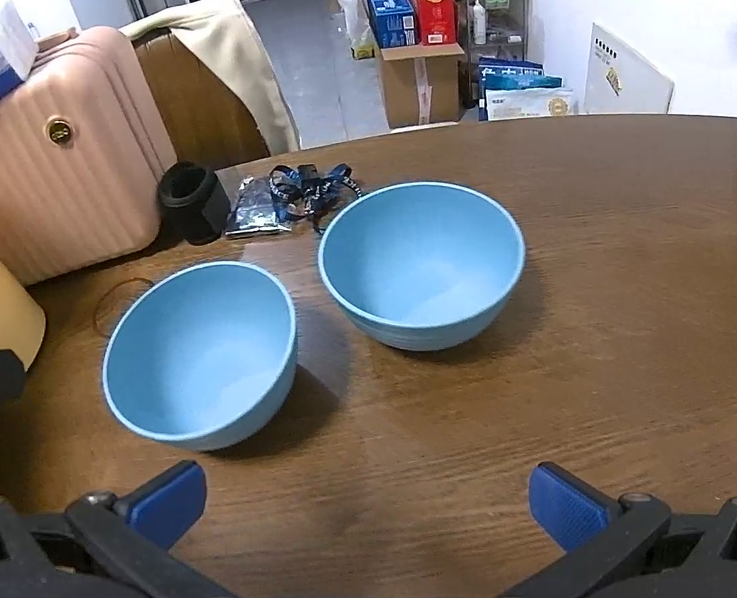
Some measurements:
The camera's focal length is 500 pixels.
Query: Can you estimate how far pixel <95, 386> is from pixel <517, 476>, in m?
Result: 0.363 m
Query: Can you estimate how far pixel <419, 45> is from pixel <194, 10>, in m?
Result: 1.300 m
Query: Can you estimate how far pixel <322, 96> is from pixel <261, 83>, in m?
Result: 1.814 m
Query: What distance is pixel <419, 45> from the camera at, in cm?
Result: 167.0 cm
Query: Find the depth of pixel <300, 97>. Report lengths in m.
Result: 2.341 m
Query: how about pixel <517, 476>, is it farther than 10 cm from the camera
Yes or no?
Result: yes
